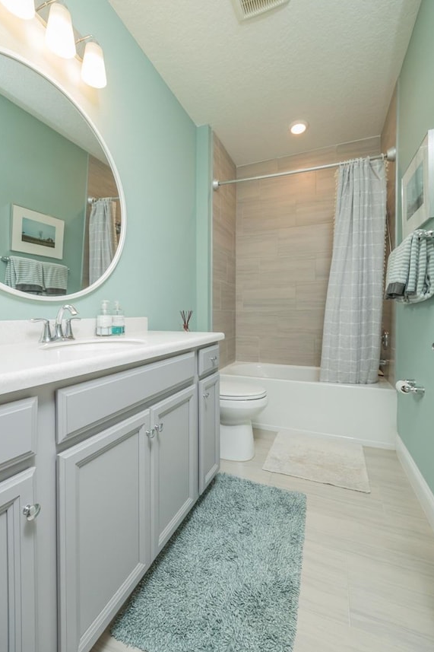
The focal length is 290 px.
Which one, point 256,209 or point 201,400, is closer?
point 201,400

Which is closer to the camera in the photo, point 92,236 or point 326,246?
point 92,236

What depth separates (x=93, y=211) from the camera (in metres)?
1.33

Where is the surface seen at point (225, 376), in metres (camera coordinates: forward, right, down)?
(2.47, 0.07, 0.42)

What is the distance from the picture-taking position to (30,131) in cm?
105

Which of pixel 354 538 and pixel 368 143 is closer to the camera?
pixel 354 538

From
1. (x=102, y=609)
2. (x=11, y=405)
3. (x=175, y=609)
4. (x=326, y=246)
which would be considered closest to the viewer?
(x=11, y=405)

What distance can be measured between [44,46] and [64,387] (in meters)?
1.37

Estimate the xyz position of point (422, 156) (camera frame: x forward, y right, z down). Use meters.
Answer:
(1.38, 1.00, -0.83)

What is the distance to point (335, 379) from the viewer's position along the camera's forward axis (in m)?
2.30

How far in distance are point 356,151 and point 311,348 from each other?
6.12 ft

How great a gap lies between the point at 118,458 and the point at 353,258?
223 cm

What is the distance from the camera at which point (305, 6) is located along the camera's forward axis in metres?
1.44

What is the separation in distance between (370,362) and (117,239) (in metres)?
2.01

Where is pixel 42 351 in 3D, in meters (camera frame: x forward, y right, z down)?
(0.86, -0.53, 0.07)

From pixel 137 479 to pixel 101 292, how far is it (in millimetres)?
879

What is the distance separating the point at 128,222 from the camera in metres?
1.58

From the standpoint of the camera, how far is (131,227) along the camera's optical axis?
5.26ft

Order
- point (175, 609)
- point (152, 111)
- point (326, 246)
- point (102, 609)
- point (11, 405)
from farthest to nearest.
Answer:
point (326, 246) > point (152, 111) > point (175, 609) > point (102, 609) > point (11, 405)

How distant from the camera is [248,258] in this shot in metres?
3.06

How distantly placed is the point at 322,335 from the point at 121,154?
7.06 ft

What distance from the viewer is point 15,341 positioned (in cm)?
101

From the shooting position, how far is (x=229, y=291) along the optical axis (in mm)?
2930
